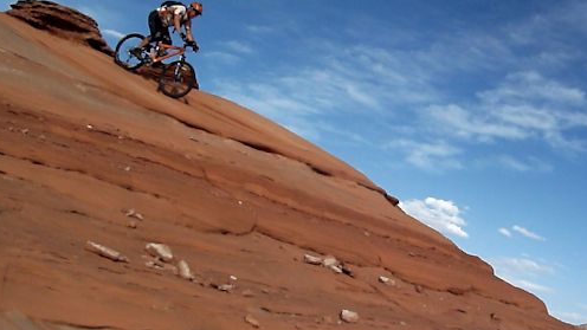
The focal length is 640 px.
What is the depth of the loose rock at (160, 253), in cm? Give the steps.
Endpoints: (145, 244), (173, 257)
Actual size ≈ 43.0 cm
Apparent size = √((173 − 145)² + (257 − 244)²) = 31 px
Distance from the camera = focal length × actual size ÷ apparent size = 640 × 43.0 ÷ 31 = 887.7 cm
